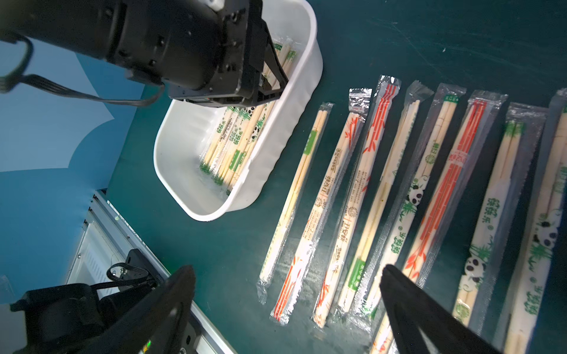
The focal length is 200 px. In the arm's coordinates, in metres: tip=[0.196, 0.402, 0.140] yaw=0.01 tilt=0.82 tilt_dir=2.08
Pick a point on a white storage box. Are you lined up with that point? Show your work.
White storage box: pixel (187, 126)
Where the gripper would land if it went straight down: (339, 249)
Error right in the picture ≈ -0.211 m
Error up in the picture ≈ 0.154 m
Picture right, in the arm's axes = (cos(yaw), sin(yaw)) = (cos(0.01), sin(0.01)) = (1.000, 0.010)
Picture up, in the arm's axes = (-sin(yaw), cos(yaw)) = (-0.010, 1.000)
Move = error right · picture right + error up · picture up = -0.211 · (1.000, 0.010) + 0.154 · (-0.010, 1.000) = (-0.213, 0.152) m
Goal = tip + move = (0.196, 0.402) + (-0.213, 0.152) = (-0.017, 0.554) m
Distance to move = √((-0.213)² + 0.152²) = 0.262 m
Lined up (within 0.02 m)? 0.262 ≥ 0.02, so no
